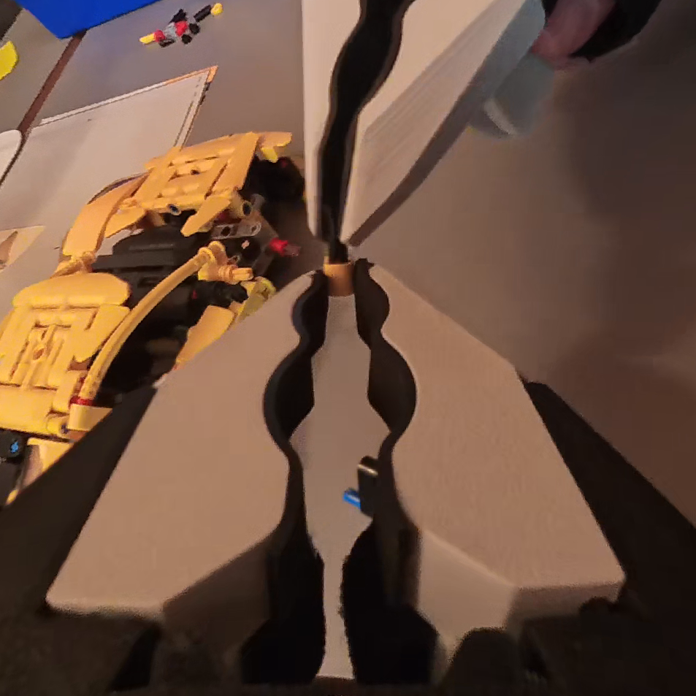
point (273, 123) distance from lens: 332 mm.
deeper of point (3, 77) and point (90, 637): Point (3, 77).
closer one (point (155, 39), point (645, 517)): Point (645, 517).
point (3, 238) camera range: 405 mm.
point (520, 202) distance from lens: 231 mm.
